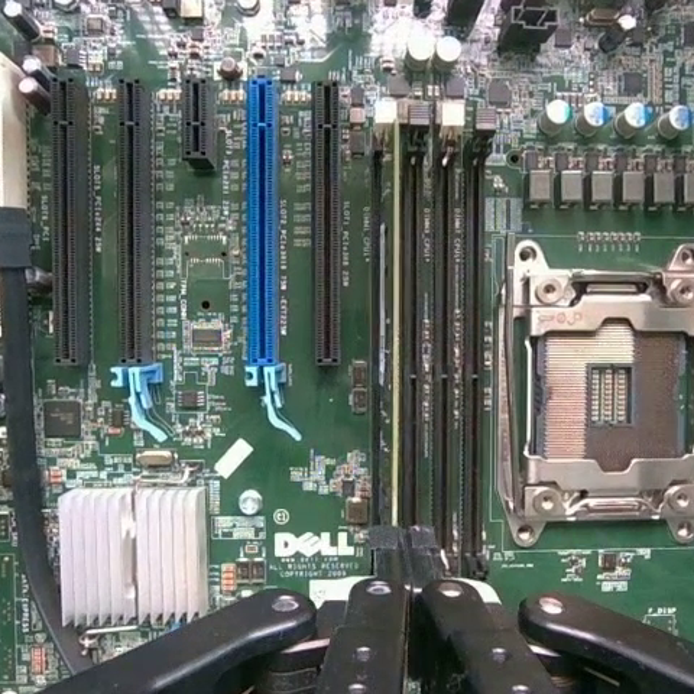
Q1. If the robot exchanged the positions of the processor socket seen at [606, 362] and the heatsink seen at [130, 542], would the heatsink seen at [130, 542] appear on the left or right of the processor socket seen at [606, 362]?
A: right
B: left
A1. A

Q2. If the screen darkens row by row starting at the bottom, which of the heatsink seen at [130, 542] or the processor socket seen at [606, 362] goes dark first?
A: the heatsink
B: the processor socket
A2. A

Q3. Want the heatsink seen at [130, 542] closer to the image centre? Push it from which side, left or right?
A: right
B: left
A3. B

